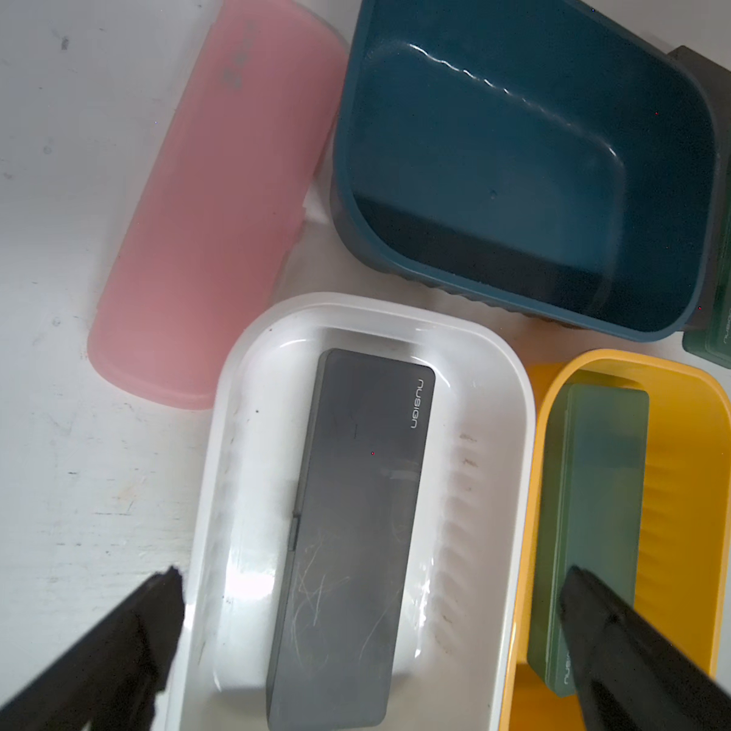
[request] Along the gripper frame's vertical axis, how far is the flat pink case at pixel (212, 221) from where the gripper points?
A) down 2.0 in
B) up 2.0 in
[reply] B
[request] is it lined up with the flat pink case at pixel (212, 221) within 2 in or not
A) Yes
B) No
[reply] B
